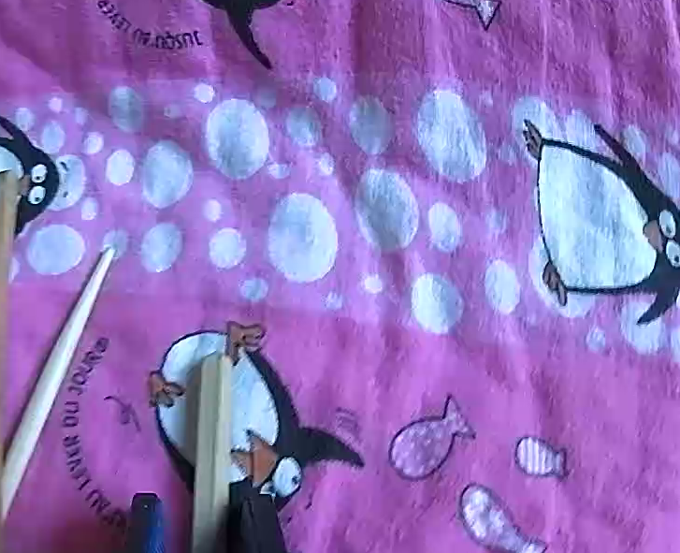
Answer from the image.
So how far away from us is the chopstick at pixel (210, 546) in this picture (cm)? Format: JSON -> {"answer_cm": 11.4}
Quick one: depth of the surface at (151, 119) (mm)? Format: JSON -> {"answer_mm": 166}
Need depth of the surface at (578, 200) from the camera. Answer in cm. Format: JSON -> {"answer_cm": 14.9}
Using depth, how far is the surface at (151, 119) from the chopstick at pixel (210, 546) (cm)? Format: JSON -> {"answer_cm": 12.4}
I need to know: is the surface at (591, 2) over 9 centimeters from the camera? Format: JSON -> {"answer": true}
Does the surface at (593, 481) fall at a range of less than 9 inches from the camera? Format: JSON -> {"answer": true}
